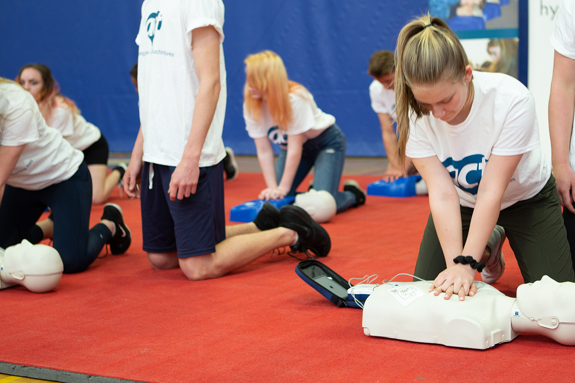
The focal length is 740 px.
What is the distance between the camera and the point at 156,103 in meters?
2.64

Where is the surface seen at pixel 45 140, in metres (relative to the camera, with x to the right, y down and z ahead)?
(-0.93, -0.20, 2.89)

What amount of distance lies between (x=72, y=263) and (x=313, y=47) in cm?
491

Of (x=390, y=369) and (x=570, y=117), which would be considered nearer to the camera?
(x=390, y=369)

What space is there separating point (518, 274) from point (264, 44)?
18.1ft

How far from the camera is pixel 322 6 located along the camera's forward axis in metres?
7.25

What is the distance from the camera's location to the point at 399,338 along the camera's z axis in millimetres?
1892

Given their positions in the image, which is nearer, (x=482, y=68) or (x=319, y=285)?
(x=319, y=285)

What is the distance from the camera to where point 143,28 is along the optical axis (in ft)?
8.89

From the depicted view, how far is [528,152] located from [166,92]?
4.22 ft

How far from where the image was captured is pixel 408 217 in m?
3.92

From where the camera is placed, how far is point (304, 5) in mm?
7351

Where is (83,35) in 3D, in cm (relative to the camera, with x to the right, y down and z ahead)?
(-234, -180, 865)

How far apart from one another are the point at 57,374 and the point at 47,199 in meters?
1.29

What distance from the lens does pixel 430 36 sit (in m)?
1.69

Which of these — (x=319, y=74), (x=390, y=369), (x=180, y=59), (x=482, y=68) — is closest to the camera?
(x=390, y=369)

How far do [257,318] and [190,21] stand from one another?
1057mm

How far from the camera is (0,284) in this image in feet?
8.67

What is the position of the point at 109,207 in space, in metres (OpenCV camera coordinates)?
(-0.77, 0.07, 3.29)

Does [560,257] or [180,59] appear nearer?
[560,257]

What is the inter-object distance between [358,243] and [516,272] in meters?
0.85

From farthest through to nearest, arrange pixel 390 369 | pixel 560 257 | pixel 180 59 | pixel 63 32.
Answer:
pixel 63 32 → pixel 180 59 → pixel 560 257 → pixel 390 369

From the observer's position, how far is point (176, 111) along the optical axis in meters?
2.61
